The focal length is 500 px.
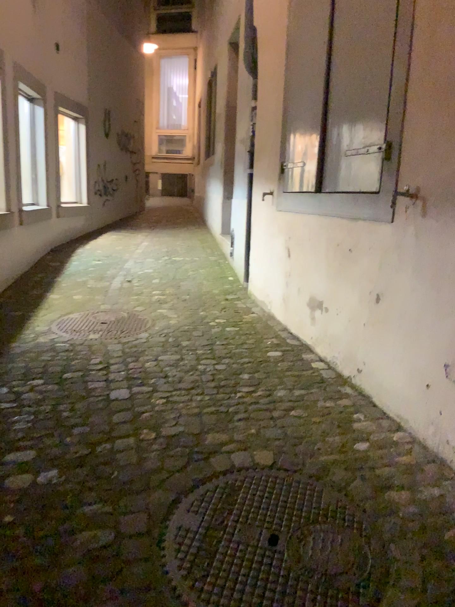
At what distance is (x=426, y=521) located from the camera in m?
1.73

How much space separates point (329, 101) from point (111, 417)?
209 cm

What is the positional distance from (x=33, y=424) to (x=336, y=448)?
4.43 ft

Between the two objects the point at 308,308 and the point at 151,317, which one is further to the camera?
the point at 151,317

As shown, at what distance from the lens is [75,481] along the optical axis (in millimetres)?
1888

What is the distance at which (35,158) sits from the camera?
16.0 feet

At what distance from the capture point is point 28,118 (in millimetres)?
4660

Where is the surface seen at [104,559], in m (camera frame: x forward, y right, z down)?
(1.55, -0.38, 0.81)

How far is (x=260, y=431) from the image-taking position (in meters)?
2.24

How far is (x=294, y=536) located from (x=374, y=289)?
1.28 m

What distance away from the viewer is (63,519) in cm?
170

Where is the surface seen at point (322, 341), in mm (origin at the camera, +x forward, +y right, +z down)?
(3082, 587, 274)

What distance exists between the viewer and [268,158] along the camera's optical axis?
394cm

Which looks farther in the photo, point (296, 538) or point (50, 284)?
point (50, 284)

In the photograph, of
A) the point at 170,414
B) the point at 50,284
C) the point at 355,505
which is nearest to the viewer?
the point at 355,505

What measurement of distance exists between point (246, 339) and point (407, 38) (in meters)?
1.95

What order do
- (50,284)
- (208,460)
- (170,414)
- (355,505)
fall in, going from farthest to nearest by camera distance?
(50,284)
(170,414)
(208,460)
(355,505)

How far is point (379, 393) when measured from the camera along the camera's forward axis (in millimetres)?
2518

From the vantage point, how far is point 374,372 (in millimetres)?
2535

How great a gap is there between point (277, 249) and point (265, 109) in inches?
44.0

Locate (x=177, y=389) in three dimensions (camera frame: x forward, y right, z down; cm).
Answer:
(262, -25, 48)

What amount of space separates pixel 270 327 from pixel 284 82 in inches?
67.7

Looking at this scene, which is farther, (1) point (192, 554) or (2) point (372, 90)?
(2) point (372, 90)
